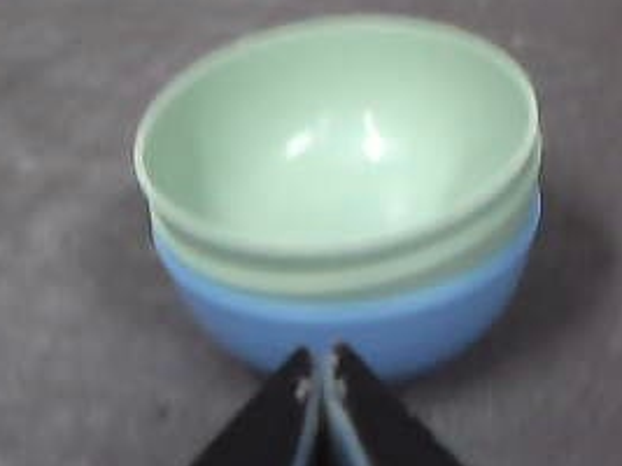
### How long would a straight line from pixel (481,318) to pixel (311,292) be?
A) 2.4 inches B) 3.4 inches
A) 2.4 inches

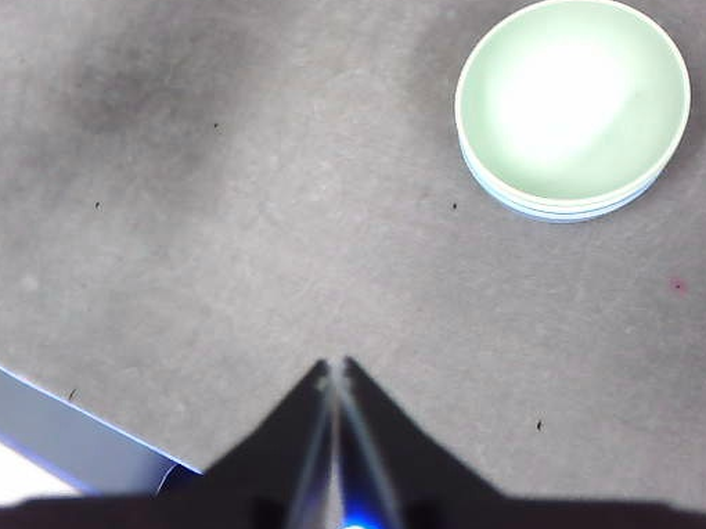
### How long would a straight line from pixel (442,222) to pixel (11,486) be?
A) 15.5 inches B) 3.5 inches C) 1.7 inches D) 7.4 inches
A) 15.5 inches

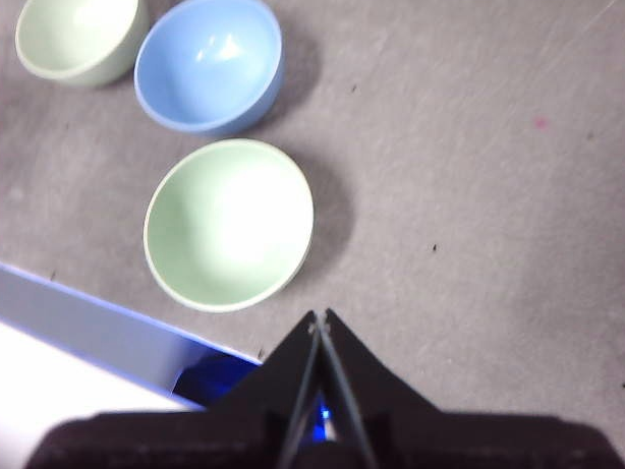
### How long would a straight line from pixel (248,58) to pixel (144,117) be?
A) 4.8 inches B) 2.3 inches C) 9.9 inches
A) 4.8 inches

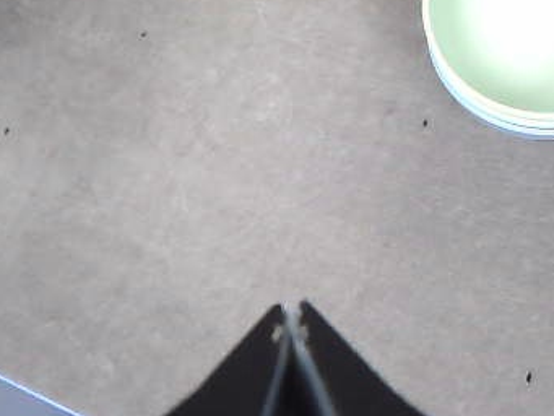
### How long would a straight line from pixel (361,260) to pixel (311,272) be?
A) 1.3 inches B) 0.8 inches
A) 1.3 inches

